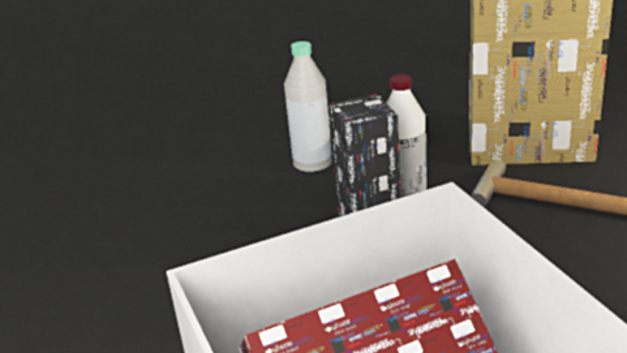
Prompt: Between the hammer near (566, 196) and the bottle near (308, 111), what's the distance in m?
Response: 0.42m

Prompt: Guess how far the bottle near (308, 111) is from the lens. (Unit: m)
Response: 1.25m

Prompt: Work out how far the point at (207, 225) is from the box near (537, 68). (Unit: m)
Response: 0.56m

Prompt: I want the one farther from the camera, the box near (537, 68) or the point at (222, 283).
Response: The box near (537, 68)

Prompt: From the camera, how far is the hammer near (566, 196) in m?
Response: 1.13m

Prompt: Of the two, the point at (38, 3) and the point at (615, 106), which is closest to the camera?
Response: The point at (615, 106)

